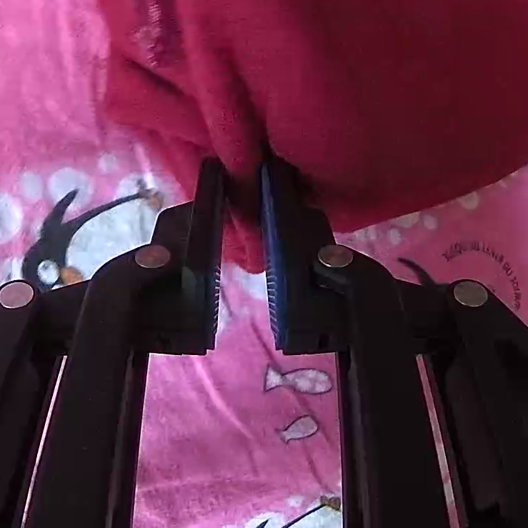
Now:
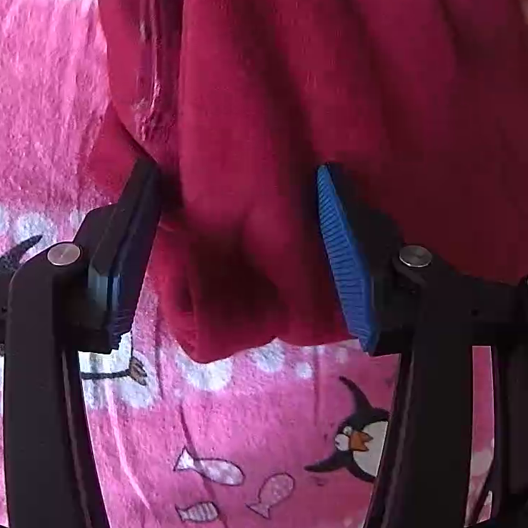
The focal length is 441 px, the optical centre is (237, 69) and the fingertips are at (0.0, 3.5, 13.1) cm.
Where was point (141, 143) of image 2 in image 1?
[152, 69]
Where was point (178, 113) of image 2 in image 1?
[183, 30]
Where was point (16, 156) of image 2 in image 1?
[32, 120]
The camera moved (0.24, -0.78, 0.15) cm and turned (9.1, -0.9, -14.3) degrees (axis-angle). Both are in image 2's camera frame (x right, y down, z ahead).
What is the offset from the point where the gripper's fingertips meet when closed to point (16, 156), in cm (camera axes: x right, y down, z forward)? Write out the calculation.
Same point in image 1: (32, 120)
Lens distortion: too large to triangulate
Depth by eye ≈ 12.3 cm
Right of the camera ≈ -6.9 cm
Down from the camera ≈ 2.7 cm
Offset = (right, down, depth) - fingertips = (-6.9, 2.7, 12.3) - (0.0, 3.5, 13.1) = (-6.9, -0.8, -0.8) cm
If I closed now, would that point be between the fingertips? no
